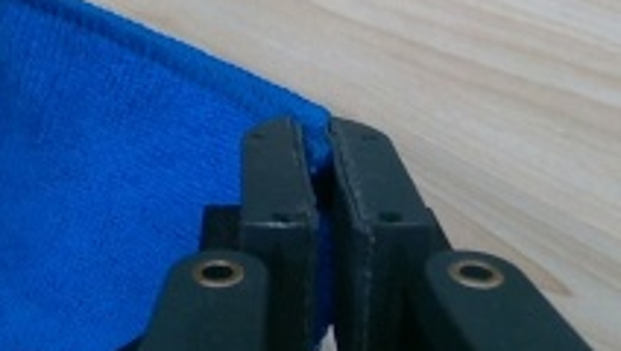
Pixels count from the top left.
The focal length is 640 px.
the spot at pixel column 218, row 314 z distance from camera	0.063 m.
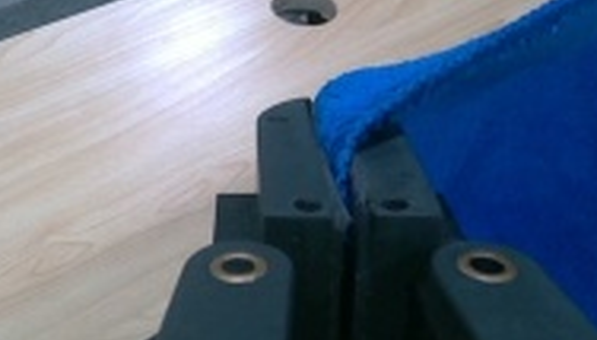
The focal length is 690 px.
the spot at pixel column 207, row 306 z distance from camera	0.066 m.
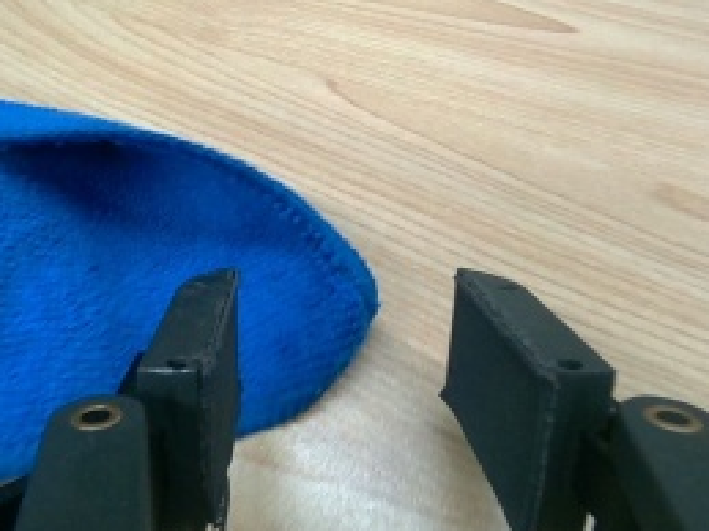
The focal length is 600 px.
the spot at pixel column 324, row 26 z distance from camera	0.190 m.
